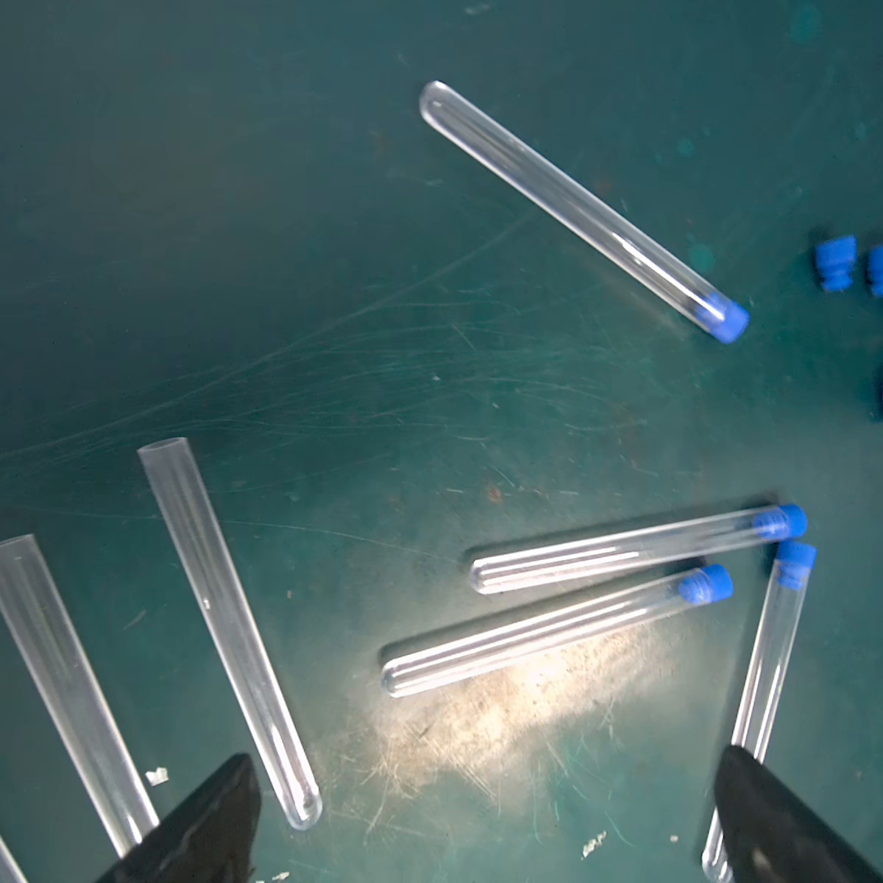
Report fingertip-to-blue stopper at x=708, y=586 range. It measures 16.4 cm.
In the wrist camera image, what side-to-side and up-down translation aligns the tool tip with the test tube at x=447, y=112? Just 1.6 cm left and 11.6 cm up.
What's the forward offset of the test tube at x=447, y=112 from the fingertips along the tool axis? Looks like 17.3 cm.
